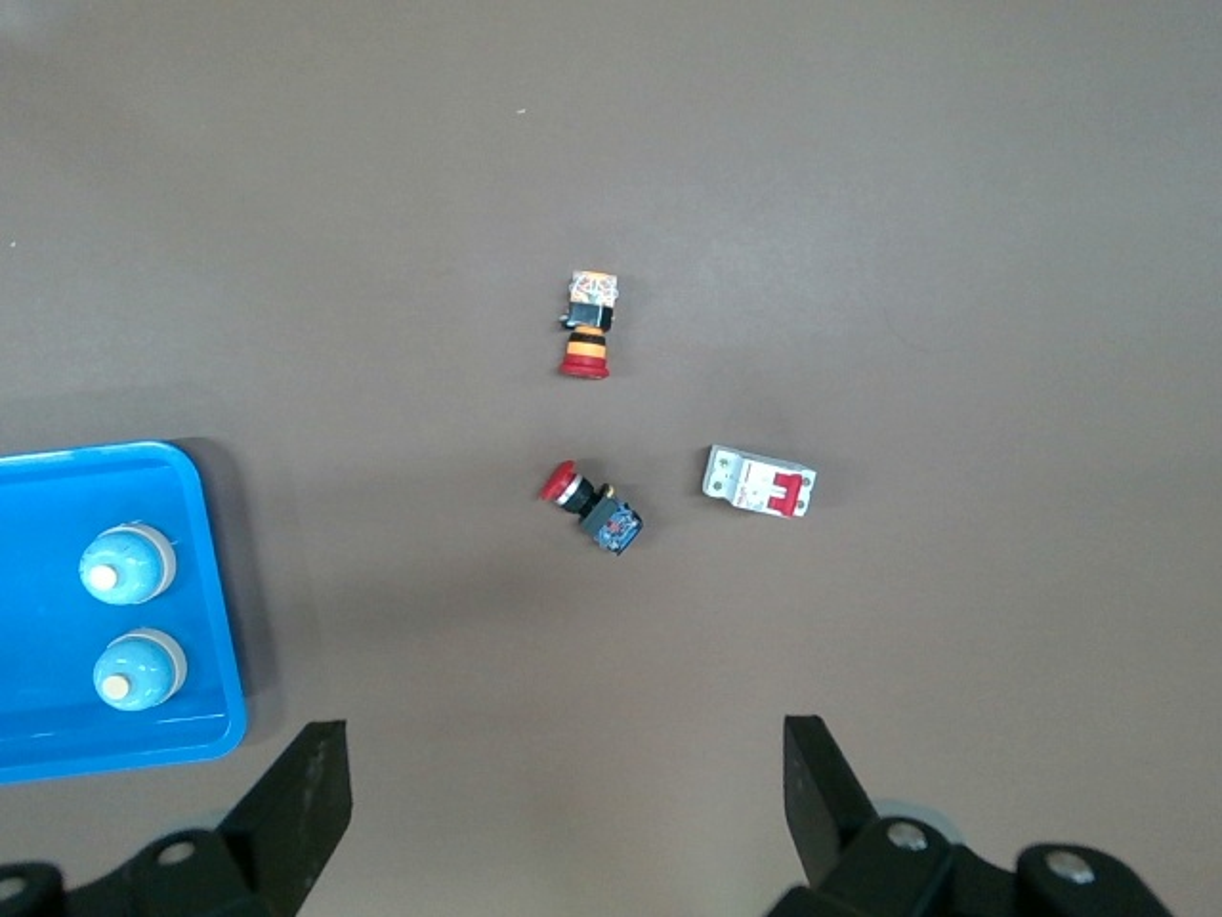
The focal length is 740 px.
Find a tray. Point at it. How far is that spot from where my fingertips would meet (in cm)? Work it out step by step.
Where the fingertips would meet: pixel (566, 730), depth ~ 16.4 cm
Tray: pixel (62, 497), depth ~ 59.2 cm
Forward = object depth - fingertip depth = 59.2 - 16.4 = 42.8 cm
Right of the fingertips ~ -43.7 cm
Down from the fingertips ~ -3.1 cm
Straight-line distance = sqrt(forward**2 + right**2 + down**2) = sqrt(42.8**2 + (-43.7)**2 + (-3.1)**2) = 61.2 cm
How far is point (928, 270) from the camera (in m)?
0.573
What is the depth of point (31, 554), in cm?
59.9
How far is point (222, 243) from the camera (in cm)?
56.8
